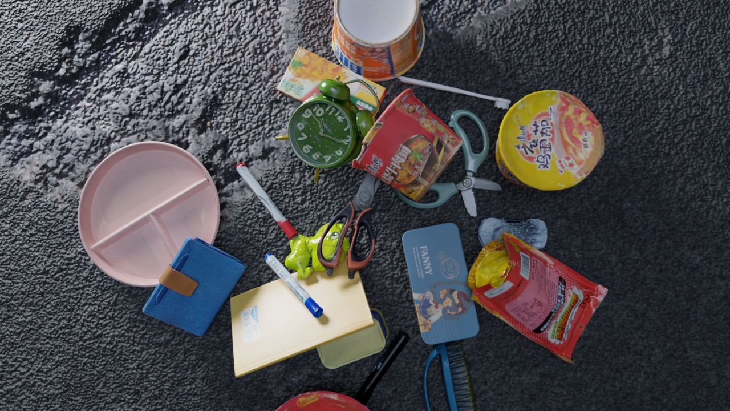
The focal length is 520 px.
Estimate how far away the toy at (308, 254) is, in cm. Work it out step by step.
Edges: (284, 264), (349, 240)
Actual span across the view ≈ 10.6 cm
Span in pixels = √((349 − 284)² + (264 − 240)²) = 69 px
Depth = focal length × actual span / span in pixels = 520 × 10.6 / 69 = 79.9 cm
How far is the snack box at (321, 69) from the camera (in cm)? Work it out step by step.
Edges: (286, 68), (377, 112)
Actual span across the view ≈ 16.0 cm
Span in pixels = √((377 − 286)² + (112 − 68)²) = 101 px
Depth = focal length × actual span / span in pixels = 520 × 16.0 / 101 = 82.4 cm
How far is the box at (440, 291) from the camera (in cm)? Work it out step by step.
Edges: (429, 226), (453, 341)
Actual span across the view ≈ 17.4 cm
Span in pixels = √((453 − 429)² + (341 − 226)²) = 117 px
Depth = focal length × actual span / span in pixels = 520 × 17.4 / 117 = 77.3 cm
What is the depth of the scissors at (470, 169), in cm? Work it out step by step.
Edges: (479, 117), (412, 206)
Actual span across the view ≈ 17.3 cm
Span in pixels = √((479 − 412)² + (206 − 117)²) = 111 px
Depth = focal length × actual span / span in pixels = 520 × 17.3 / 111 = 81.0 cm
